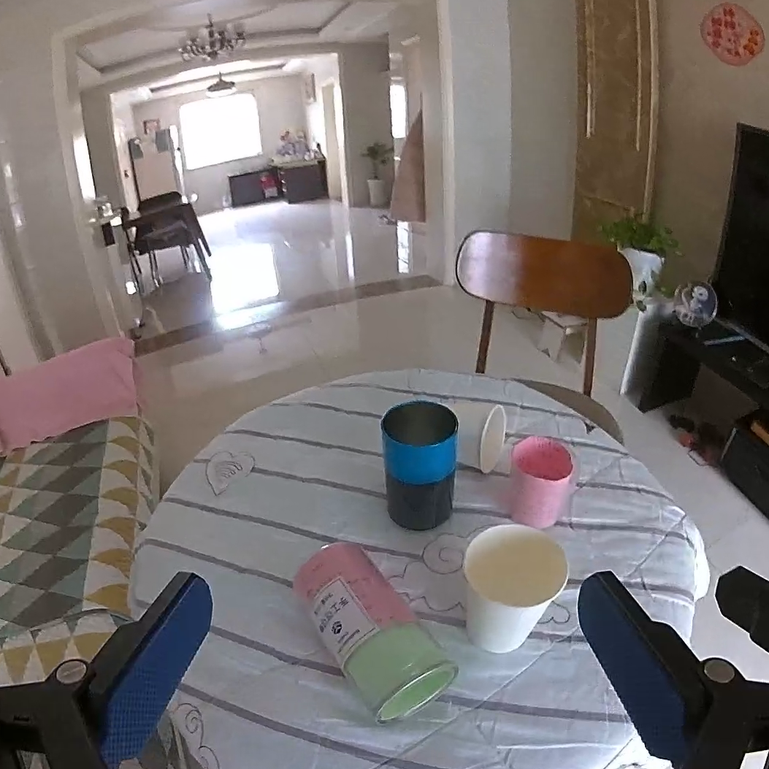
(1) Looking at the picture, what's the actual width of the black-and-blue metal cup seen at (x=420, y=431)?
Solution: About 6.0 cm
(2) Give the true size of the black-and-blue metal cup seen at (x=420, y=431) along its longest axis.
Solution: About 11.8 cm
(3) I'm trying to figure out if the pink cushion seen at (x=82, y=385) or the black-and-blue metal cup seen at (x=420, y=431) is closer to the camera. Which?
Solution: The black-and-blue metal cup
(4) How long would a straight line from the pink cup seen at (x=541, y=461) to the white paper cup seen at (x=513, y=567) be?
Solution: About 15.6 cm
